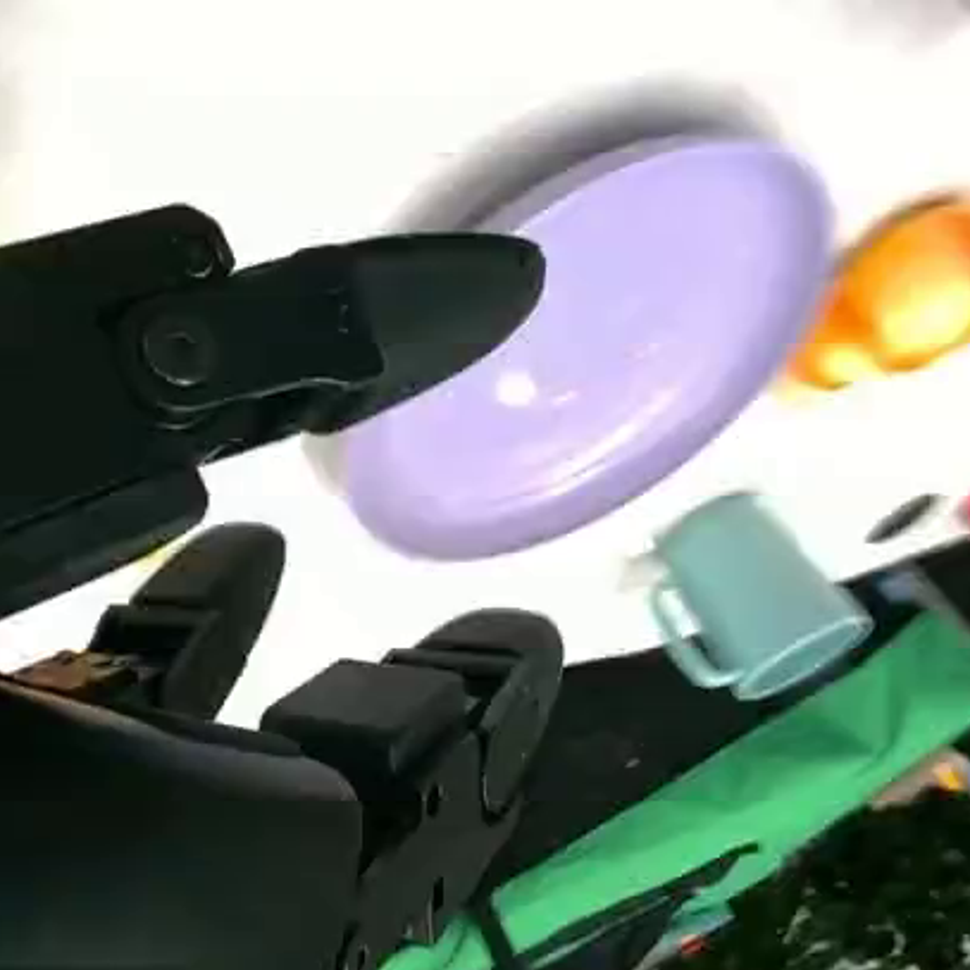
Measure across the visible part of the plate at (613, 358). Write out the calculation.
True span ≈ 18.5 cm
Opposite edges: (442, 559), (755, 141)
Span in pixels = √((755 − 442)² + (559 − 141)²) = 522 px
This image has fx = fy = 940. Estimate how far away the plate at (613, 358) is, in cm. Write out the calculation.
Distance from the camera = focal length × true span ÷ span in pixels = 940 × 18.5 ÷ 522 = 33.3 cm
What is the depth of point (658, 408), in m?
0.398
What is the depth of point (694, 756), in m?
0.952
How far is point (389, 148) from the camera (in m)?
0.254
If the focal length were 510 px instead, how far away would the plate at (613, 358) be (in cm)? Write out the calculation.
Distance from the camera = focal length × true span ÷ span in pixels = 510 × 18.5 ÷ 522 = 18.1 cm
